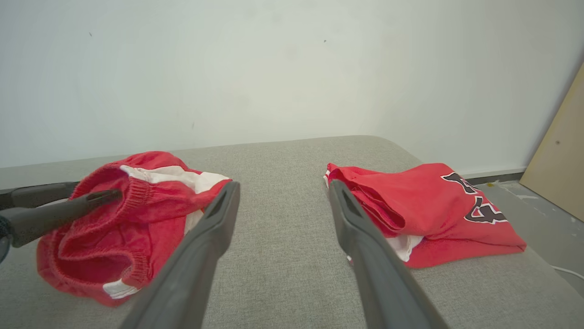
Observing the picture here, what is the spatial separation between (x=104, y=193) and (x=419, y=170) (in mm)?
368

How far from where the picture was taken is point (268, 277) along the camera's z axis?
221 millimetres

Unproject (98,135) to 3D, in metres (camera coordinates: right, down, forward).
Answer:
(-0.544, -0.125, 0.608)

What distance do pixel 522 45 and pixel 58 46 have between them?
4.167ft

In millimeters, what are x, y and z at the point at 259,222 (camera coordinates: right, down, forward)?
(-42, 51, 277)

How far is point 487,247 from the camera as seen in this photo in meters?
0.246

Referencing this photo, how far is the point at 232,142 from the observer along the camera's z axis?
2.209 ft

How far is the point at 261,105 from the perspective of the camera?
0.634 metres

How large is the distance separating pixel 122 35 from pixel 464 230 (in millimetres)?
759

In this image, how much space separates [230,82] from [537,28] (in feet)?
3.033

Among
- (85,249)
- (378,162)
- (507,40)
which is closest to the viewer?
(85,249)

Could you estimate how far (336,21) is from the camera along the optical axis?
0.557 metres

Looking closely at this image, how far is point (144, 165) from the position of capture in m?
0.237

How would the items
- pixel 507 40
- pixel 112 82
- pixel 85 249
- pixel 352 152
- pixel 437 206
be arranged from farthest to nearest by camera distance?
pixel 507 40 > pixel 112 82 > pixel 352 152 > pixel 437 206 > pixel 85 249

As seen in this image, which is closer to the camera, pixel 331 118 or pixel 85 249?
pixel 85 249

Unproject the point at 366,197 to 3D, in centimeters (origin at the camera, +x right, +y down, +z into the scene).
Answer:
(7.8, 1.7, 23.9)

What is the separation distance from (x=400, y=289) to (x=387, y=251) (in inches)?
0.53

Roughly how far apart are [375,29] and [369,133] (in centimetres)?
28.6

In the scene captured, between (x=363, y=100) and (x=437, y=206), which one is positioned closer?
(x=437, y=206)

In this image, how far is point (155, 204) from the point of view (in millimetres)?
217

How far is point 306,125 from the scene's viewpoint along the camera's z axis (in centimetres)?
68.0

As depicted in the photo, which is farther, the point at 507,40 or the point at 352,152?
the point at 507,40

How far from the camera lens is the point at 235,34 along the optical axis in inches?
21.33
